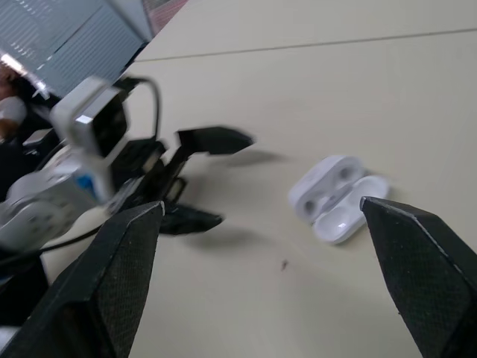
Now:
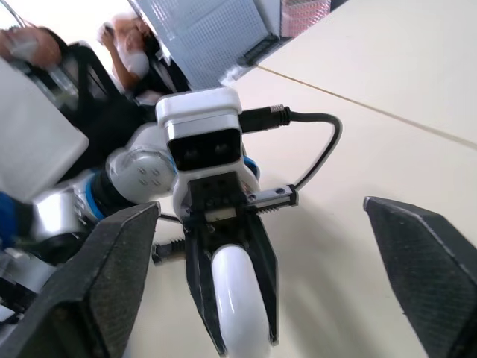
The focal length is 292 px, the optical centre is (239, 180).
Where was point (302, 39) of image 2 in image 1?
[169, 26]
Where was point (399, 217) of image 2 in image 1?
on the gripper
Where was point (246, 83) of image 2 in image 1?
hidden
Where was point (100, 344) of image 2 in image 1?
on the gripper
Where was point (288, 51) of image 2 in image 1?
[159, 40]
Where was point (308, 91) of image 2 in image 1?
[184, 60]
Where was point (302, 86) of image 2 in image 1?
[178, 59]
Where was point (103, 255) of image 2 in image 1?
on the gripper
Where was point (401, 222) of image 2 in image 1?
on the gripper
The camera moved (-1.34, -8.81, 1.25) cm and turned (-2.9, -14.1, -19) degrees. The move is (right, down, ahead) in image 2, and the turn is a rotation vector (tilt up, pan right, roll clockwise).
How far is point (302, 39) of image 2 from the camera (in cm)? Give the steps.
In image 1: (169, 26)
Lens distortion: small
With the camera's turn undone = (169, 26) rotated by (2.9, 14.1, 19) degrees = (297, 5)
Disparity in y = 5 - 39 = -34 px
Pixels from centre = 5 - 180 = -175 px
Depth = (focal length * move down - pixels from centre * move ahead) / disparity = (292 * (-8.81) - (-175) * 1.25) / (-34) = (-2572.52 - (-218.75)) / (-34) = -2353.77 / (-34) = 69.2 cm
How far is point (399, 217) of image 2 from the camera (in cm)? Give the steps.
In image 1: it moves with the camera, so can't triangulate
Estimated depth ~ 8.2 cm
